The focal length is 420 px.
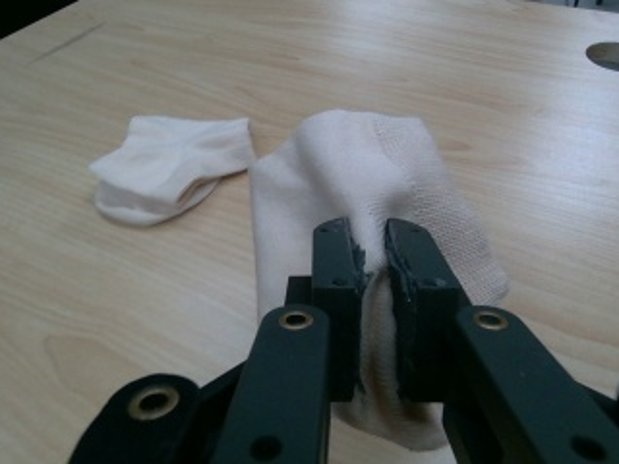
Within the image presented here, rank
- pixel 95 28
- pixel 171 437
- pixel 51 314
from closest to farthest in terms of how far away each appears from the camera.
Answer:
pixel 171 437, pixel 51 314, pixel 95 28

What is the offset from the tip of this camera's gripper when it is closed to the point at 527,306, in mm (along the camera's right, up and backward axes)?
(90, -30, -85)

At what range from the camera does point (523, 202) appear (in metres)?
0.239

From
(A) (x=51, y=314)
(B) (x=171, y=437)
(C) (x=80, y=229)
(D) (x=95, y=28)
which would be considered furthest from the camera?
(D) (x=95, y=28)

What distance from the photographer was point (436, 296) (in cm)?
7.3

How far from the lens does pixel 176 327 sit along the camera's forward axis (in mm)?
209

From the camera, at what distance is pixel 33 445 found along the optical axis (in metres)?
0.181

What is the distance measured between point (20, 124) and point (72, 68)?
8.4 centimetres

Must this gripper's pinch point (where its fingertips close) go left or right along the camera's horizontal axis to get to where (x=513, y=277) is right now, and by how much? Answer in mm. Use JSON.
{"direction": "right", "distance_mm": 88}

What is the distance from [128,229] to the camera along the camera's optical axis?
0.256m

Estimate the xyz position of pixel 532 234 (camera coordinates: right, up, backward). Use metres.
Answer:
(0.123, -0.002, -0.223)

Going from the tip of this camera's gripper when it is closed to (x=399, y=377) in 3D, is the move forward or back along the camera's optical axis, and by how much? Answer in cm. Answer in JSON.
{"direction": "back", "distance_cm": 3.1}

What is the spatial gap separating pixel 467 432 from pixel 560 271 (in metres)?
0.176

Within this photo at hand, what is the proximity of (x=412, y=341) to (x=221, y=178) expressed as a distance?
0.222 m

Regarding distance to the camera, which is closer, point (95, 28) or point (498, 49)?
point (498, 49)

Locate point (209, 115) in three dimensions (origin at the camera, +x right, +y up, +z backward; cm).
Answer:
(-7.5, 8.9, -32.5)

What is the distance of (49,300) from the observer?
22.8cm

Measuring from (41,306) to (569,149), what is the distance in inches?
12.76

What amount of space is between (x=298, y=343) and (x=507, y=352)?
0.031m

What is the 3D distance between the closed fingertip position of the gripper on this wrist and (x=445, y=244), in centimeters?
2.7

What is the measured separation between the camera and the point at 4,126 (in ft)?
1.113

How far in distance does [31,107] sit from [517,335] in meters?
0.408

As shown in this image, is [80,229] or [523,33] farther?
[523,33]

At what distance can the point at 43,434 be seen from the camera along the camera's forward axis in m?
0.183

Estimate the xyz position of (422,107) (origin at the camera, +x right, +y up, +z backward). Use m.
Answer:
(0.084, 0.092, -0.307)

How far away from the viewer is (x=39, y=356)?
0.680ft
